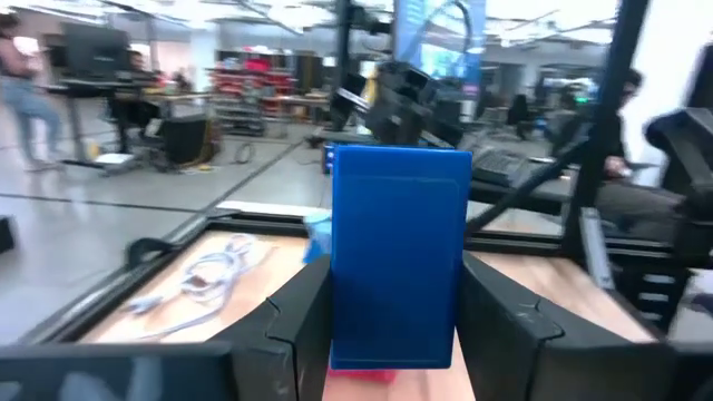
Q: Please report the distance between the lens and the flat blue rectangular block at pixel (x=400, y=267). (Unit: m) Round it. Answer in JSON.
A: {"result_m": 0.09}
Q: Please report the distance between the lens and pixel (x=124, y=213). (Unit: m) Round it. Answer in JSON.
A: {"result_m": 2.83}
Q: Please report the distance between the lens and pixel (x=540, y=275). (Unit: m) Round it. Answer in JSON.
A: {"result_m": 0.62}
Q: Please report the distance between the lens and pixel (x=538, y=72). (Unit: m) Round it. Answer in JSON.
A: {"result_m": 4.50}
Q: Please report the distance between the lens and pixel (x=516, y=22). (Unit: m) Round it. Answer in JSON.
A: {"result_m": 4.32}
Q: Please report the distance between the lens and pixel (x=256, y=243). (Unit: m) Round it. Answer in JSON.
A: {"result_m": 0.66}
